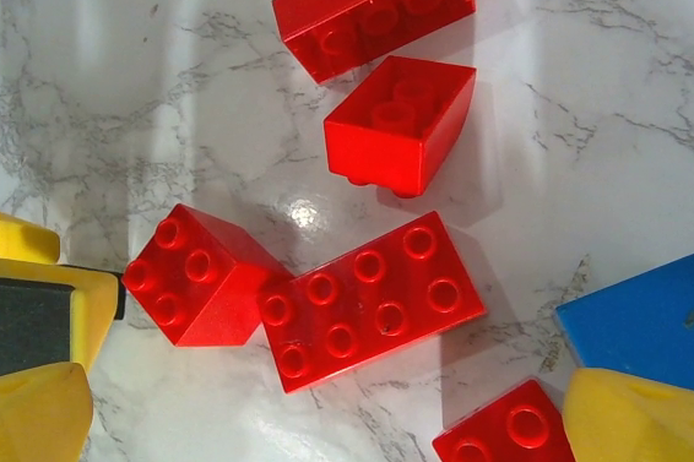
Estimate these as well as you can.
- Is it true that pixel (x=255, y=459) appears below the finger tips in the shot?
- Yes.
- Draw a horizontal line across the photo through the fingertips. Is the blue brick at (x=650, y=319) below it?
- No.
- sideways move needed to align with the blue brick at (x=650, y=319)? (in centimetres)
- 6.9 cm right, approximately.
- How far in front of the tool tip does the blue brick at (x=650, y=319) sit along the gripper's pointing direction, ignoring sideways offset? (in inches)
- 0.6 in.
